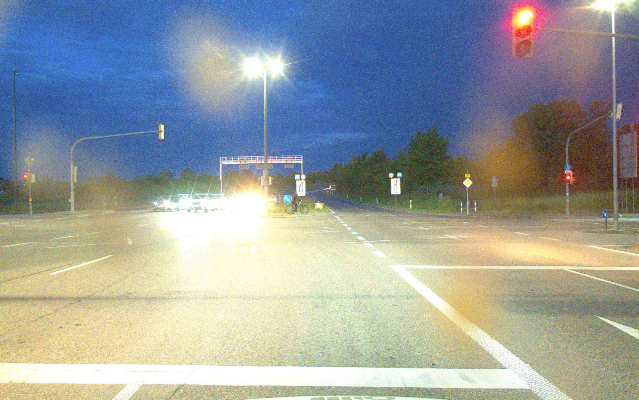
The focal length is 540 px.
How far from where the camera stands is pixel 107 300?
7788 millimetres

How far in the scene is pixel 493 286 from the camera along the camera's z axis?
944cm

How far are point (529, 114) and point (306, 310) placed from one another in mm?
53709

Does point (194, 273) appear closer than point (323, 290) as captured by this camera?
No

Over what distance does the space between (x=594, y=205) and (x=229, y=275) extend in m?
41.1

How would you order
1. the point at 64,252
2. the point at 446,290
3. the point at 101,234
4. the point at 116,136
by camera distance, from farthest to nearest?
the point at 116,136
the point at 101,234
the point at 64,252
the point at 446,290

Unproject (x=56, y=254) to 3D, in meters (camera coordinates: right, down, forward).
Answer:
(-7.02, 1.44, 14.04)

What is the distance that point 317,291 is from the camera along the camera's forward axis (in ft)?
28.9

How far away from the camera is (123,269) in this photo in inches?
439

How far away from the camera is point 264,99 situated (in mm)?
42218

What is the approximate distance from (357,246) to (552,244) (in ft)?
22.7

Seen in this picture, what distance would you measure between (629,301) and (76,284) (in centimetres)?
899

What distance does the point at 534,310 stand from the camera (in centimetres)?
739

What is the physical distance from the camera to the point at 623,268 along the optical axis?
11961 millimetres

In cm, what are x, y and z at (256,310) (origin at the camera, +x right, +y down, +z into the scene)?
(-93, 149, 738)

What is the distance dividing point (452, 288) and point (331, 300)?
7.61 feet

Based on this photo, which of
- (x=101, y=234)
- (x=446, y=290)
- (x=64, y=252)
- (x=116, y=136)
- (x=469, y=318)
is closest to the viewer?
(x=469, y=318)

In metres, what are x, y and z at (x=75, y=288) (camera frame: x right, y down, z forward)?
(-4.11, 1.44, 8.85)

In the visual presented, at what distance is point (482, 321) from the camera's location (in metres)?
6.77

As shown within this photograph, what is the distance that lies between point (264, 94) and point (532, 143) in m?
29.5

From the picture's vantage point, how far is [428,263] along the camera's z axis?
41.7 feet

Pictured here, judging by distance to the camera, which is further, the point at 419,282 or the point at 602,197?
the point at 602,197
